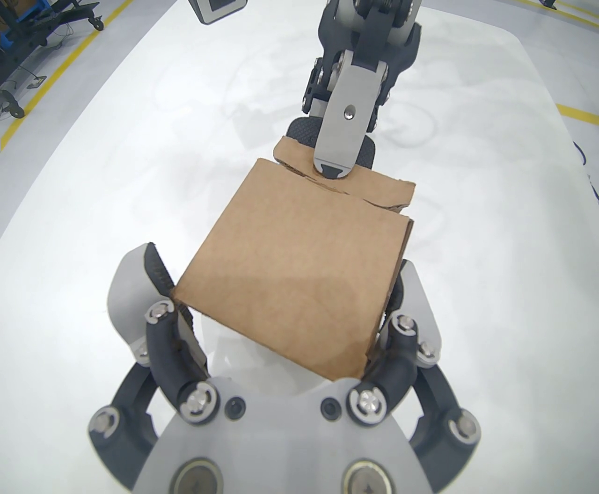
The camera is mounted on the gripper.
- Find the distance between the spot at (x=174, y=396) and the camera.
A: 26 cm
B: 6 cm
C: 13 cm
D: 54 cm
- B
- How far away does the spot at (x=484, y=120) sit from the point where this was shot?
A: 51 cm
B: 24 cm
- B
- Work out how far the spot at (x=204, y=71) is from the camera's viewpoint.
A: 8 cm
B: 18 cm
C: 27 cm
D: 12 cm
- C
